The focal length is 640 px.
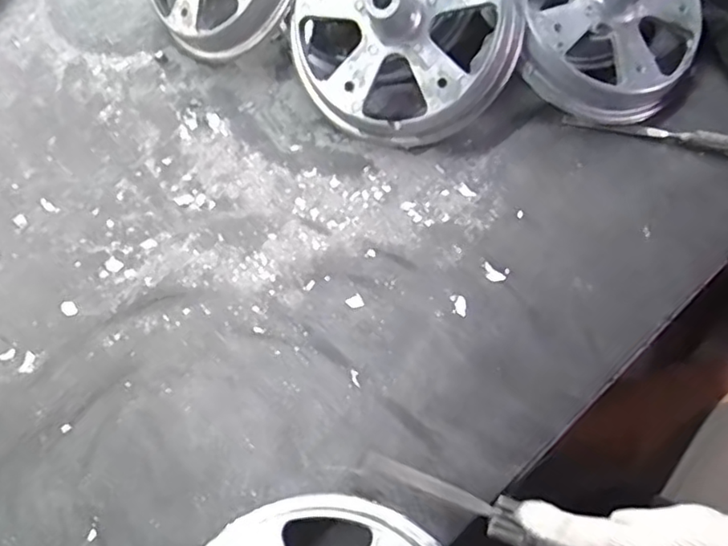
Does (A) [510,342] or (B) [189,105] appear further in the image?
(B) [189,105]

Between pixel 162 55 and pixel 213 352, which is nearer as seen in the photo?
pixel 213 352

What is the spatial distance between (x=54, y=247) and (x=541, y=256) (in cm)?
41.7

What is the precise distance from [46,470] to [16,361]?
9.7cm

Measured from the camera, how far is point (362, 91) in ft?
1.88

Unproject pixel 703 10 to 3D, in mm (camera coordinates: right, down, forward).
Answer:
(293, -226, 555)

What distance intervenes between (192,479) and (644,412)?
46.2 centimetres

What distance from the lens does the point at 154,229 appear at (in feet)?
1.88

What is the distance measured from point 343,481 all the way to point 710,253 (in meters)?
0.34

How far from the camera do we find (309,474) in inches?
17.96

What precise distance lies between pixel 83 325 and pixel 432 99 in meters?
0.35

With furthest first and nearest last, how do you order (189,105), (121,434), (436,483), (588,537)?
(189,105), (121,434), (436,483), (588,537)

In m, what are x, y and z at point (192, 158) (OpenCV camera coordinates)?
(-0.160, -0.106, 0.606)

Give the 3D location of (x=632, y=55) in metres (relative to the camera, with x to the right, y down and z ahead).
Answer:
(0.223, -0.180, 0.533)

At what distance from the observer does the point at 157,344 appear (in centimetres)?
51.5

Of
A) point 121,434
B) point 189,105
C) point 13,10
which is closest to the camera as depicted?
point 121,434

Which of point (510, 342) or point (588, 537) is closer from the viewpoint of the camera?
point (588, 537)

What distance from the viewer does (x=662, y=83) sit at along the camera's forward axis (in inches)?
21.32

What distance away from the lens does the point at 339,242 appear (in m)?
0.55

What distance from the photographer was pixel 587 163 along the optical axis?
0.55 m

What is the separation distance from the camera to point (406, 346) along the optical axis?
499 millimetres

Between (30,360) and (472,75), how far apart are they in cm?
42.9

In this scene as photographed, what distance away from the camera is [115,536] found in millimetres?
444
